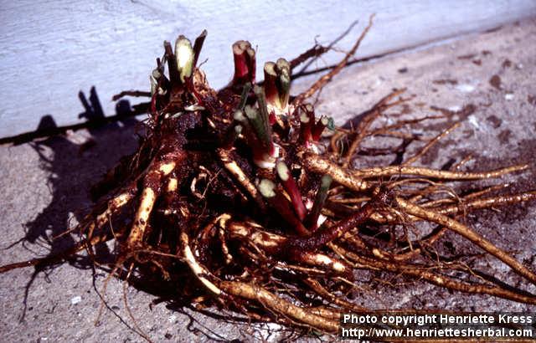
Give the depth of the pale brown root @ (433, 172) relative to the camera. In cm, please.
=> Roughly 52.7 cm from the viewpoint.
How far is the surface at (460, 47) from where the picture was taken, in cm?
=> Roughly 71.2 cm.
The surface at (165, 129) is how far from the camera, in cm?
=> Estimated at 48.4 cm.
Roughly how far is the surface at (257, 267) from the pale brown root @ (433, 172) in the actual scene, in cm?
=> My estimate is 16.9 cm.
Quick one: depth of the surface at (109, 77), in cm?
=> The camera is 58.2 cm from the surface at (109, 77).
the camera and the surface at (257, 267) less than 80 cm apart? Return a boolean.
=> True
